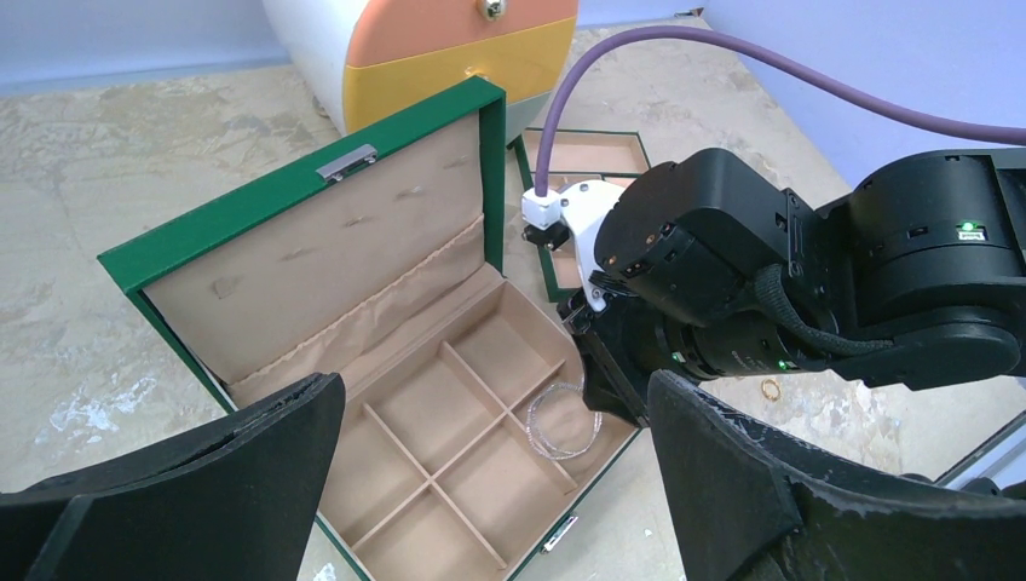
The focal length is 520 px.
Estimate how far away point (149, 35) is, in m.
0.530
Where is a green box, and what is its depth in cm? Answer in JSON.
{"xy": [326, 272], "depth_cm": 30.6}
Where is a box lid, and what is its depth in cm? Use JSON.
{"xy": [240, 277], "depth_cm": 25.9}
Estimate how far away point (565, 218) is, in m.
0.301
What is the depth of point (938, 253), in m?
0.177
